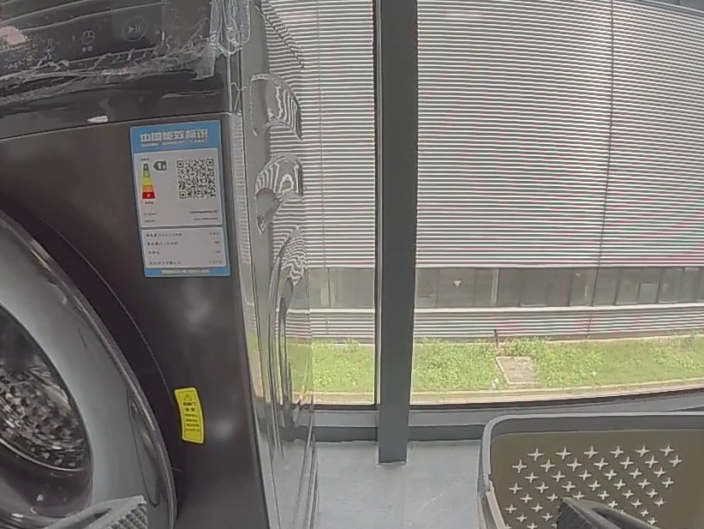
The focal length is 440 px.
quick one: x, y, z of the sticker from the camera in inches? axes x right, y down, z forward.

(-4.4, -3.3, 11.4)

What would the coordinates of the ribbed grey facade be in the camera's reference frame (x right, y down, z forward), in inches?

(27.0, -12.2, 34.8)

